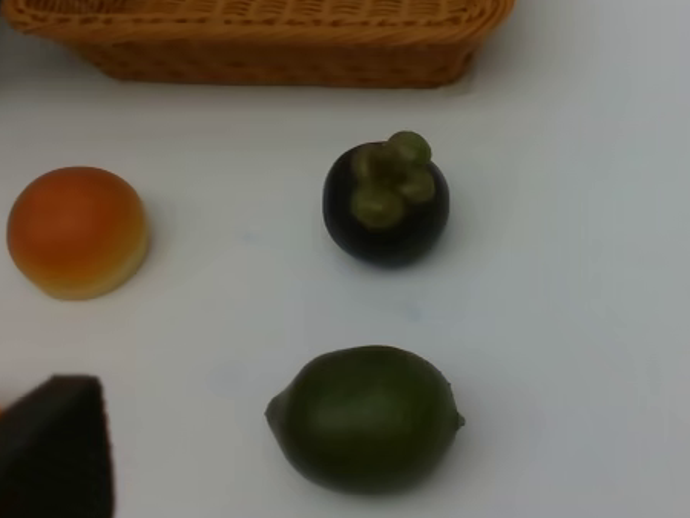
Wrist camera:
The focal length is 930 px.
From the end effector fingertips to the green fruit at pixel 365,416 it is 25 cm.
